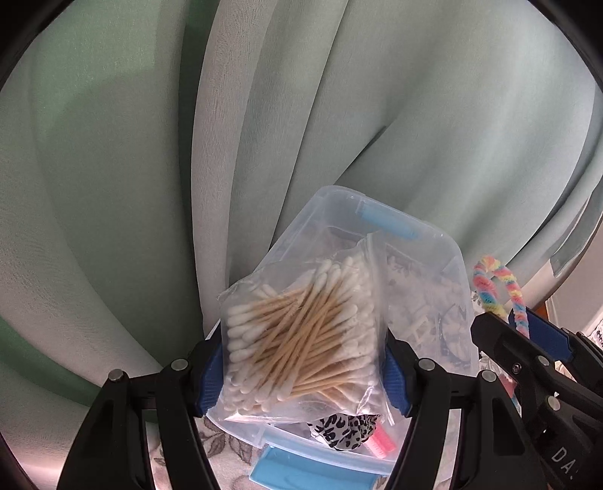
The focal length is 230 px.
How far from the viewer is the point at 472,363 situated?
0.15m

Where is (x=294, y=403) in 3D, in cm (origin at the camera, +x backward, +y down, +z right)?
(-9.1, 6.6, -0.2)

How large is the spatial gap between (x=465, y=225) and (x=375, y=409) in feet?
1.40

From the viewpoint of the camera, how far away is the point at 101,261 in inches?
7.58

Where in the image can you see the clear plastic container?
[339, 211]

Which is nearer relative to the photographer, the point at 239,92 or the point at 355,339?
the point at 355,339

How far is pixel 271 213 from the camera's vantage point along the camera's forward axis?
363 millimetres

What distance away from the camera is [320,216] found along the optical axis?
1.069ft

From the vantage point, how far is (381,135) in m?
0.31

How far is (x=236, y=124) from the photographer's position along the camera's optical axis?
0.17 meters

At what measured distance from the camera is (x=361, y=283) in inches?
4.02

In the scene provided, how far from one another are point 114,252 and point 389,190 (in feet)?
1.39

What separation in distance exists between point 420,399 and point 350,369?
3.4cm

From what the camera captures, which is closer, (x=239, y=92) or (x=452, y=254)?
(x=239, y=92)

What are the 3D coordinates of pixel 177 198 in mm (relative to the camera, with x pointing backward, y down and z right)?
(-251, -74, -152)

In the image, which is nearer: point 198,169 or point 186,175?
point 198,169

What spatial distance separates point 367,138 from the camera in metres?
0.33

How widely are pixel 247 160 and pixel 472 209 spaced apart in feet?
1.31
